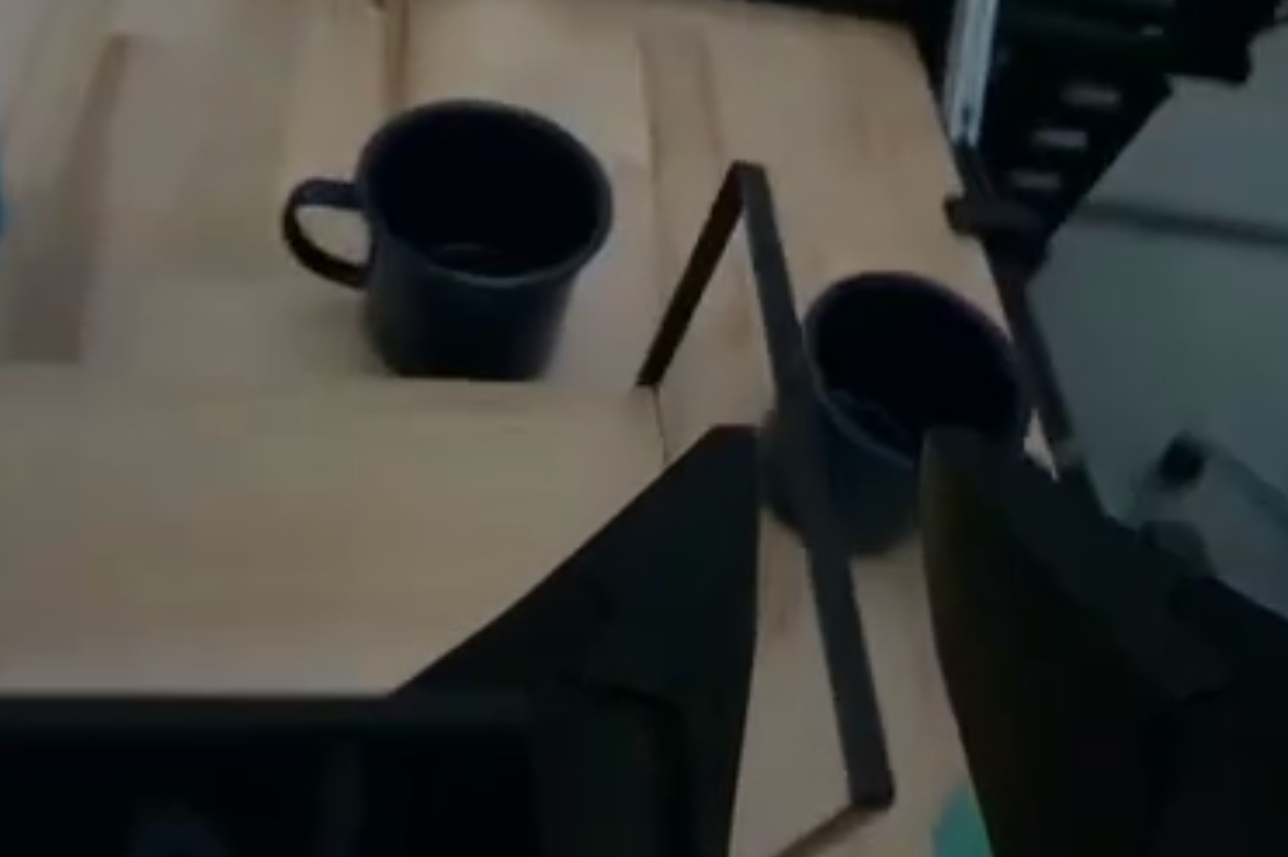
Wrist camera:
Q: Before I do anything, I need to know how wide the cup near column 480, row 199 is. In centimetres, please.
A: It measures about 12.0 cm.
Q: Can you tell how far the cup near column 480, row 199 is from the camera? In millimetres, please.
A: Maybe 501 mm.
